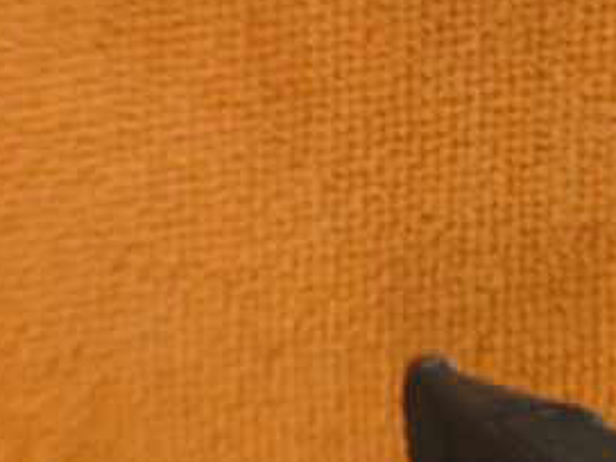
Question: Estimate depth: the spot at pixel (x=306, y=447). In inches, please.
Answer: 7.6

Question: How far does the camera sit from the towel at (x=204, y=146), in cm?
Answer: 18.7

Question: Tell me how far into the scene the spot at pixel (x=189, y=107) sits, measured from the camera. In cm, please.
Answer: 18.7

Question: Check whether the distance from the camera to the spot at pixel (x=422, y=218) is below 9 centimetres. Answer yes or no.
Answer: no

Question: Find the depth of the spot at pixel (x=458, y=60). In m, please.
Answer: 0.183

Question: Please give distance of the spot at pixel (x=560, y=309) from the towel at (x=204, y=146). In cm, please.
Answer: 5.1

